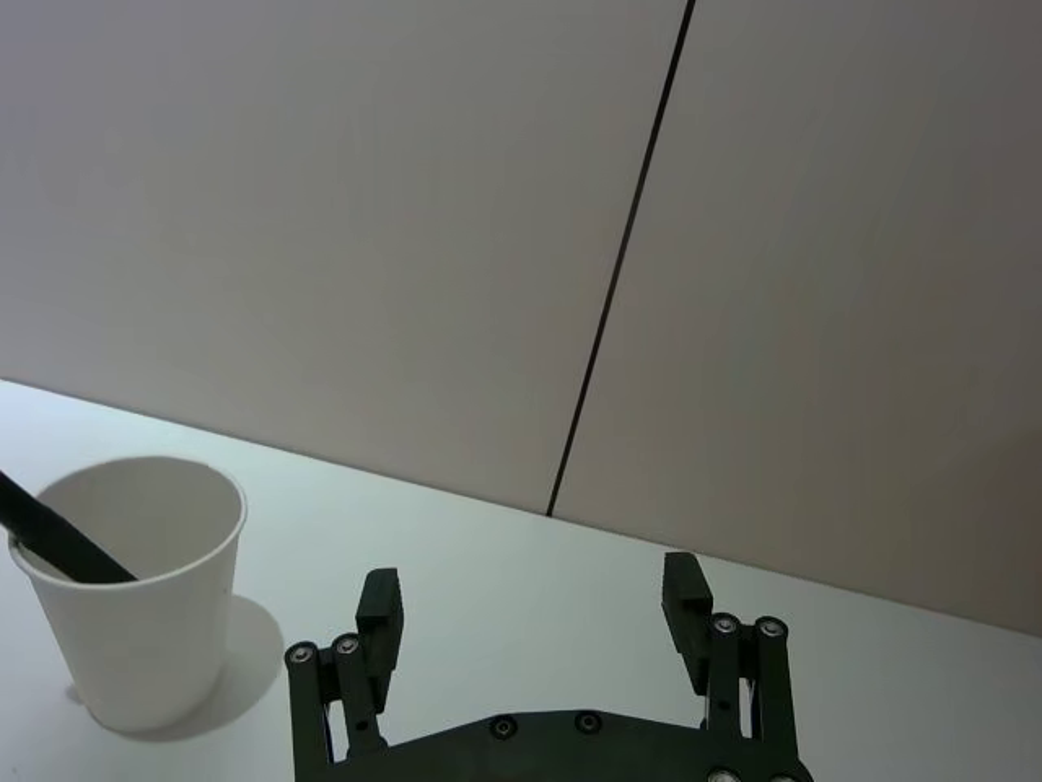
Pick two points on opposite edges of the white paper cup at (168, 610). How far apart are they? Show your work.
Physical size ≈ 12.8 cm
Edge pixels: (97, 463), (209, 693)
Size in pixels = √((209 - 97)² + (693 - 463)²) = 256 px
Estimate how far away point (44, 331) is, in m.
0.490
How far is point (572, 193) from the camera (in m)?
0.385
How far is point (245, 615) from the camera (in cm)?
37.7
